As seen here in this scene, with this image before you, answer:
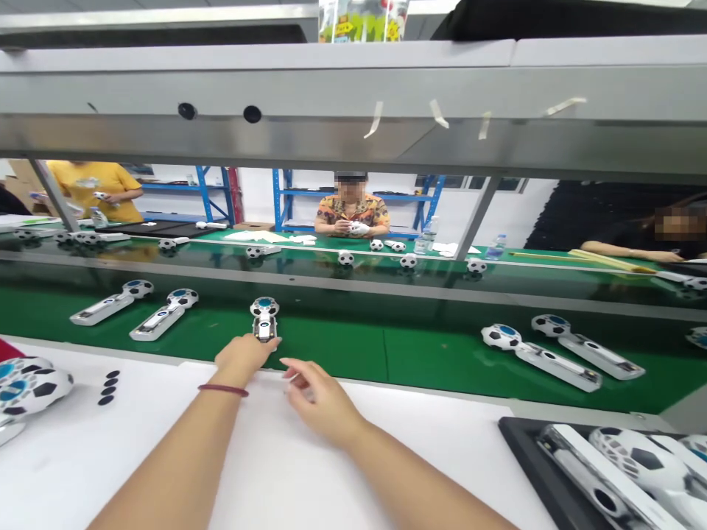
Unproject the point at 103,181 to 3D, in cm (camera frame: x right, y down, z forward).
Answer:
(-169.5, -75.5, 139.2)

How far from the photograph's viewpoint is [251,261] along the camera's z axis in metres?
0.959

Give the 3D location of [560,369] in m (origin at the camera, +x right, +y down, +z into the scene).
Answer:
(0.361, 0.245, 0.450)

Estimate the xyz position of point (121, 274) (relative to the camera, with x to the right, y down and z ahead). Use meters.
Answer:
(-1.683, 0.092, 1.500)

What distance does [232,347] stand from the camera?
1.136 ft

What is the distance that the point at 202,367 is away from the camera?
0.369 m

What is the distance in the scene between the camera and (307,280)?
788mm

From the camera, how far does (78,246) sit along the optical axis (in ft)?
3.270

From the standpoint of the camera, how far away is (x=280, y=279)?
756mm

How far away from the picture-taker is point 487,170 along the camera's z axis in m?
0.934

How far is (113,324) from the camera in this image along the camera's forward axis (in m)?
0.453

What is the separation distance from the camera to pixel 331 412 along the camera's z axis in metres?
0.267
